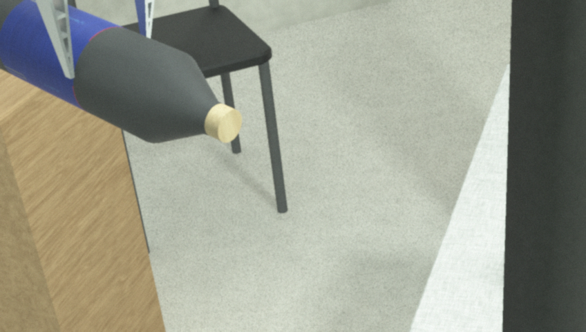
distance from camera to point (79, 43), in cm? Format: JSON
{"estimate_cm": 83.6}
More than 200 centimeters between the camera and the bottle at pixel (115, 75)? Format: JSON
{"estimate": false}
Now determine: point (70, 321) or point (575, 124), which is farther from the camera? Format: JSON
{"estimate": "point (70, 321)"}
How much is the distance from point (537, 182) to the bottle at pixel (115, 75), in cm? Format: JSON
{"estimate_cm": 39.4}
Estimate the camera's range to point (537, 182). In cm, please. Format: JSON
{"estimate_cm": 57.9}
Quick one: point (33, 74) or point (419, 122), which is farther out from the camera? Format: JSON
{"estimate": "point (419, 122)"}
